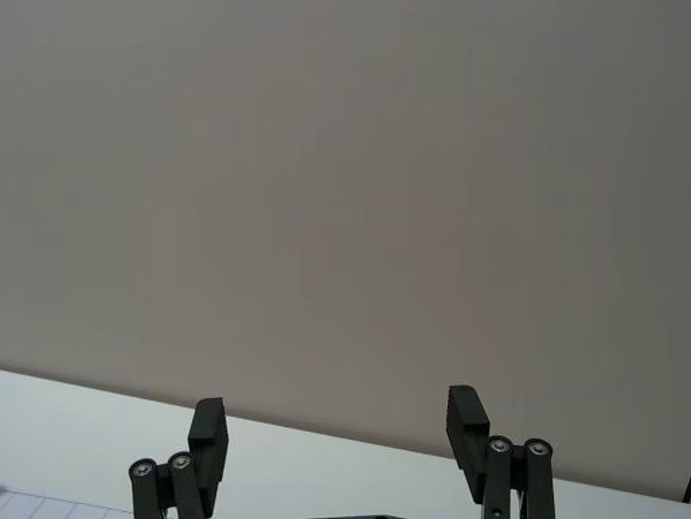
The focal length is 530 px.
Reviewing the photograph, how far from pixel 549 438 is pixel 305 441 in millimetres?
199

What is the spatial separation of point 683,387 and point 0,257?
22.88 inches

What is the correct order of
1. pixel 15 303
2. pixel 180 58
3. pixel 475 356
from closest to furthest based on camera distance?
pixel 180 58 → pixel 475 356 → pixel 15 303

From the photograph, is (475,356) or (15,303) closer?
(475,356)

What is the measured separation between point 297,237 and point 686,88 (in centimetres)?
25.6

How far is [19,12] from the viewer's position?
0.38m

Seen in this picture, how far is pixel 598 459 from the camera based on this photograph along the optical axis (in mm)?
408

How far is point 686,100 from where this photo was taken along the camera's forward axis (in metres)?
0.30

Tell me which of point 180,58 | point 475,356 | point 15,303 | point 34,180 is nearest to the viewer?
point 180,58

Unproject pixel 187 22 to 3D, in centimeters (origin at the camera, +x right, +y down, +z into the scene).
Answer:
(-10.6, -15.9, 35.2)

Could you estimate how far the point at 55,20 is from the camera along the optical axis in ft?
1.24

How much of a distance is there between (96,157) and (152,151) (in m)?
0.06

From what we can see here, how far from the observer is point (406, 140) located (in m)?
0.35

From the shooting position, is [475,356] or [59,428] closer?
[475,356]

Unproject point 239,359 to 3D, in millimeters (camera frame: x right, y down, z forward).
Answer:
(-95, 90, 468)

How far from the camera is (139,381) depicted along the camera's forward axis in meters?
0.51

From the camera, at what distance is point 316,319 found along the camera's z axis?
1.399ft

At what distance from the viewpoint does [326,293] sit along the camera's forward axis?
16.28 inches

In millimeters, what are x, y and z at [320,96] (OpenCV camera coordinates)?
(-17, -107, 350)

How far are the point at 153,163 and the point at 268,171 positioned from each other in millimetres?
96

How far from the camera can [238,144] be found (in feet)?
1.25
